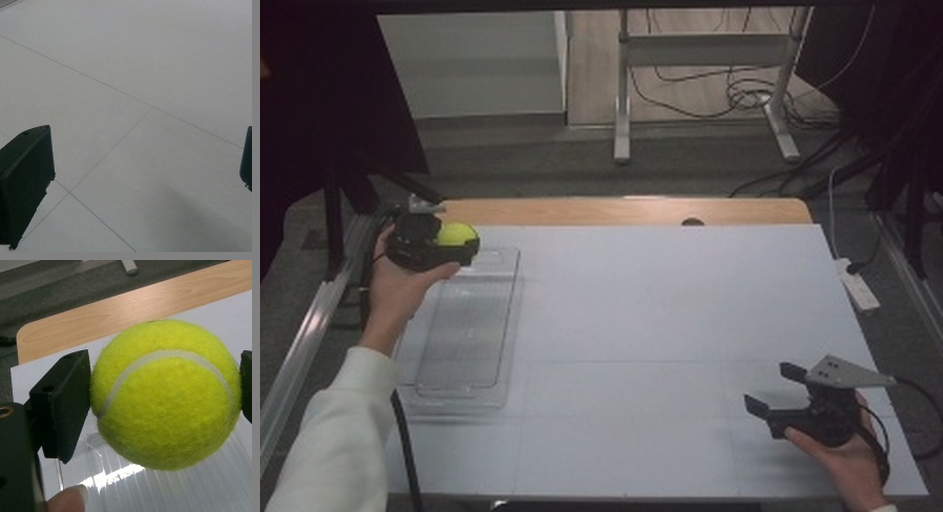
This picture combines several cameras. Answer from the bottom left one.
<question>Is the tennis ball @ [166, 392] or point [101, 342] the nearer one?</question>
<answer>The tennis ball @ [166, 392].</answer>
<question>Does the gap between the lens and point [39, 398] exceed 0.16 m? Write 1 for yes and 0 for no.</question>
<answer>0</answer>
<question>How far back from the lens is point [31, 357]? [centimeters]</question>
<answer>35.6 cm.</answer>
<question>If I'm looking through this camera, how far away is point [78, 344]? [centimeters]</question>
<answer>35.5 cm.</answer>
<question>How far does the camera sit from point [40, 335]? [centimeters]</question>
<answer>37.6 cm.</answer>
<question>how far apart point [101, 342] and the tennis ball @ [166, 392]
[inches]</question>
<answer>10.3 in.</answer>
